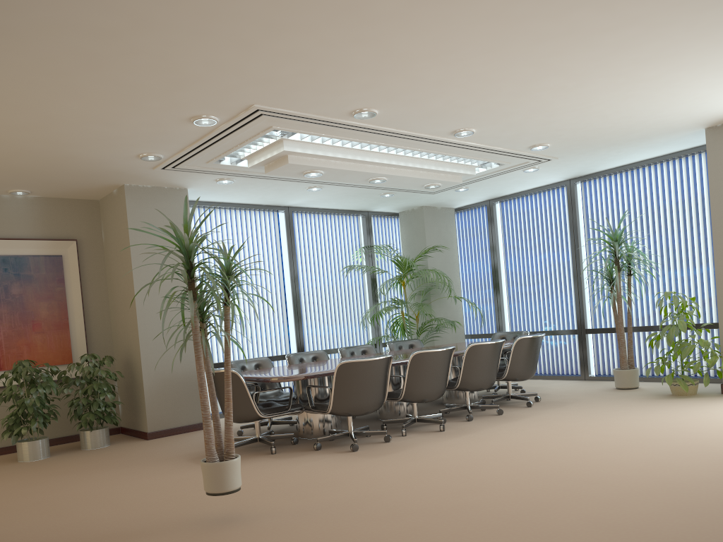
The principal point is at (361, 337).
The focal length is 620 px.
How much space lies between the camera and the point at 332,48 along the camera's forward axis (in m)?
4.18

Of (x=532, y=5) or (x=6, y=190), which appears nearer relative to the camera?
(x=532, y=5)

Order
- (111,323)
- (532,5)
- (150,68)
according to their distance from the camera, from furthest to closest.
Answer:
(111,323) > (150,68) > (532,5)

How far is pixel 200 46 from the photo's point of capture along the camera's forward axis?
3.99 m

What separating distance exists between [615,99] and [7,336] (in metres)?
7.02

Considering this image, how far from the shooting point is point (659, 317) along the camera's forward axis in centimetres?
858

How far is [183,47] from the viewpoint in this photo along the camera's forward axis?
157 inches

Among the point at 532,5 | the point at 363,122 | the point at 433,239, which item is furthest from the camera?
the point at 433,239

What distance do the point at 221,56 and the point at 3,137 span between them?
247cm

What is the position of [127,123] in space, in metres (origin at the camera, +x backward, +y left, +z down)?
(-5.30, 1.99, -1.82)

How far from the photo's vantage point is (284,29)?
12.7 feet

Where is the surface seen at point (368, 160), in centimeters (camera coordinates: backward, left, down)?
(-685, -8, -195)

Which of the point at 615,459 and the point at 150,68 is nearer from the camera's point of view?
the point at 150,68

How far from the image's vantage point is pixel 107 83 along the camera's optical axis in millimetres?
4437

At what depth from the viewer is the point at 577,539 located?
10.4 ft

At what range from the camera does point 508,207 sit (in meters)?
10.4

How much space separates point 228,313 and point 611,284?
5973mm

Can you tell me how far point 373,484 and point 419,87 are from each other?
3.16 meters

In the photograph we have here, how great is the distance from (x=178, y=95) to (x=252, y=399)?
8.85 ft

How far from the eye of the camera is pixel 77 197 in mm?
7821

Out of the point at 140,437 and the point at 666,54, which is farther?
the point at 140,437

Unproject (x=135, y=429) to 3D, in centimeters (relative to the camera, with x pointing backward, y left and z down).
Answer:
(-774, 281, 115)

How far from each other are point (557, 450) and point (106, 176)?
551 centimetres
